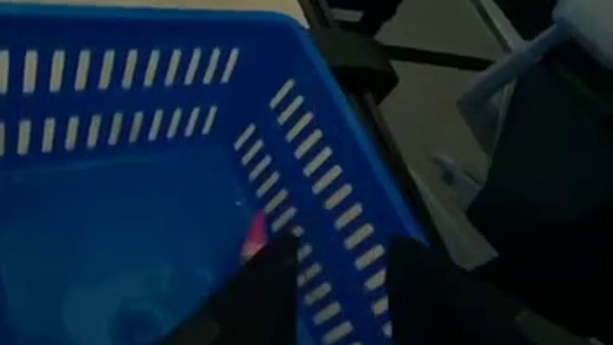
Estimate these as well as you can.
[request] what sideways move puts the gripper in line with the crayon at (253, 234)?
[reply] Left by 1.0 in
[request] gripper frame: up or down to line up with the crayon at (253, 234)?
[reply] Down
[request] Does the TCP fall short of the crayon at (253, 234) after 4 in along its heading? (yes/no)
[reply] No
